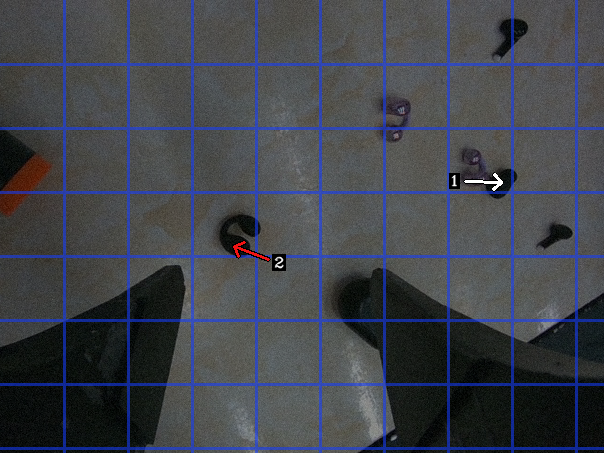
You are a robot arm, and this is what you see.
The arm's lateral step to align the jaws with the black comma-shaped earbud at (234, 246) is 2.4 centimeters to the left.
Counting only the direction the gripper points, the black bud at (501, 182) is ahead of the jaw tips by 15.7 centimeters.
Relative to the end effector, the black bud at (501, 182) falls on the right.
